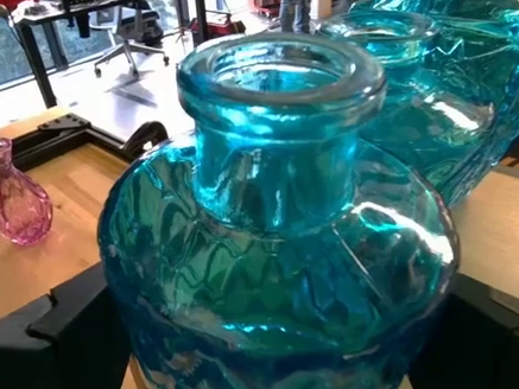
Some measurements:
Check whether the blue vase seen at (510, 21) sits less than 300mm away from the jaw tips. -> Yes.
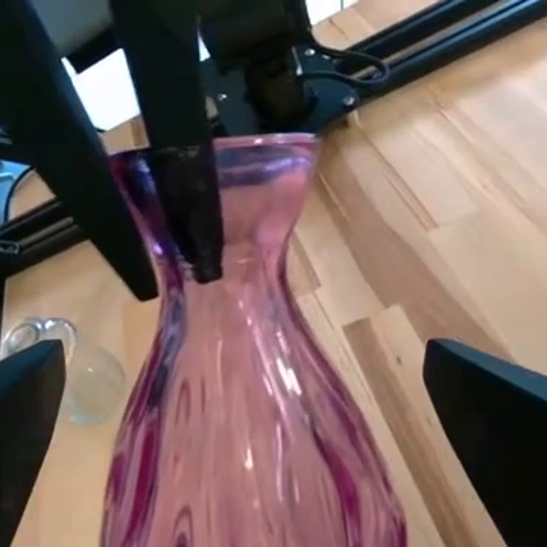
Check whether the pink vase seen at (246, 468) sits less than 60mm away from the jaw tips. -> Yes.
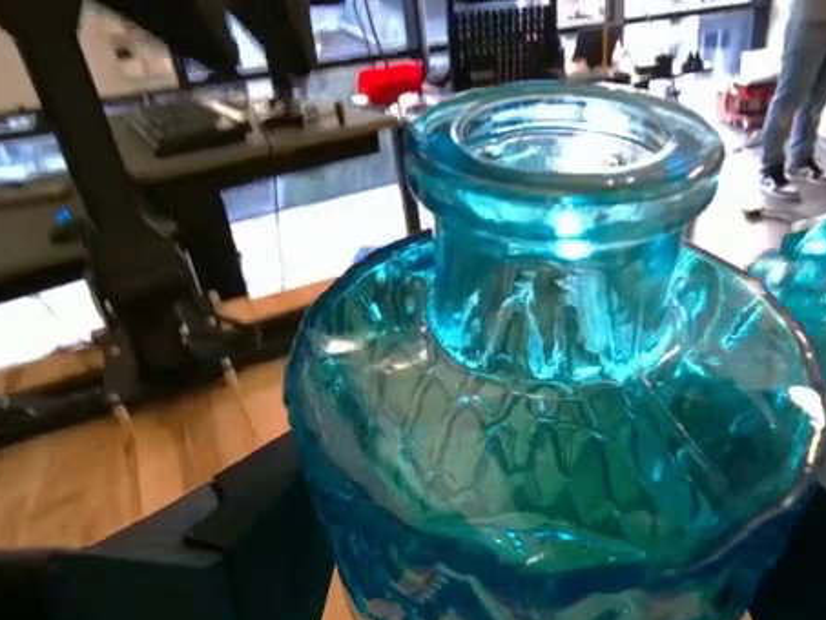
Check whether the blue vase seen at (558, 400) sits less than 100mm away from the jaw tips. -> Yes.
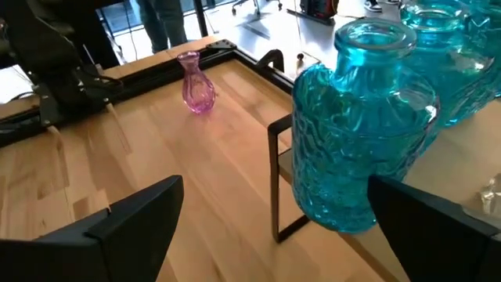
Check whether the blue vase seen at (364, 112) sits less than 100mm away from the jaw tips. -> Yes.
